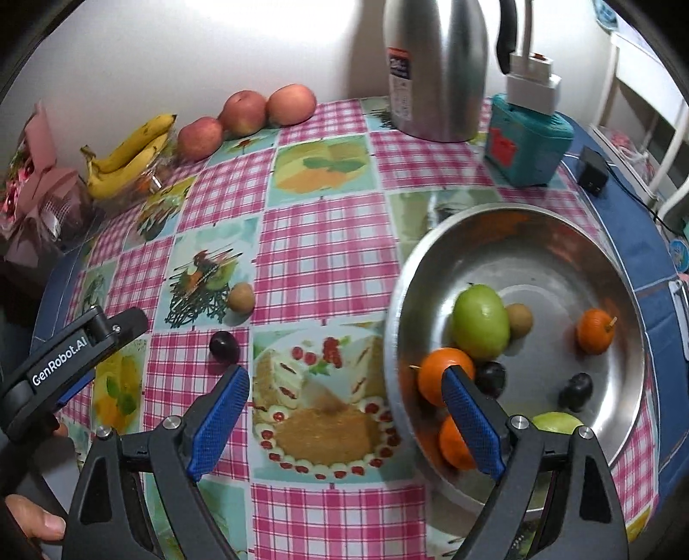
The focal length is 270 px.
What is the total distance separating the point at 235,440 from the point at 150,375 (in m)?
0.114

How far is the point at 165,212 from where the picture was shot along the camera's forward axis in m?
0.287

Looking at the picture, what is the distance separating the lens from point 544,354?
15.2cm

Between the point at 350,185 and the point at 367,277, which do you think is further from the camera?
the point at 350,185

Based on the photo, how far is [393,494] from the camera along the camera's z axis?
132mm

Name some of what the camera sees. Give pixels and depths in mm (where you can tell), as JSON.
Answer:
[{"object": "green mango", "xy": [480, 321], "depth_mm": 139}, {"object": "plum", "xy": [224, 345], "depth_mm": 174}, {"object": "kiwi", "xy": [241, 296], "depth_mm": 187}, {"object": "steel bowl", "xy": [603, 259]}]

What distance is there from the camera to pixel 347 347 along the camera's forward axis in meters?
0.180

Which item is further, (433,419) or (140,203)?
(140,203)

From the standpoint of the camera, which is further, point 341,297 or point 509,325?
point 341,297

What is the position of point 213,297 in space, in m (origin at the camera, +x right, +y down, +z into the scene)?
(-0.116, 0.001, 0.216)

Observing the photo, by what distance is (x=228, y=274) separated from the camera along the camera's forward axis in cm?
22.3

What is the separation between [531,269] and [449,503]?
0.189 metres

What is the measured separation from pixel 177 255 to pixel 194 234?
30 mm

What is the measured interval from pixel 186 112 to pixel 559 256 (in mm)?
561

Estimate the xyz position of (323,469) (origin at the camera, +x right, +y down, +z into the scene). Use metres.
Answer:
(-0.013, 0.114, 0.146)

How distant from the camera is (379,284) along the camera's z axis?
0.197 metres

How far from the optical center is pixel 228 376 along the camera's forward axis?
99 millimetres

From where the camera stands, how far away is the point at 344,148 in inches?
10.84
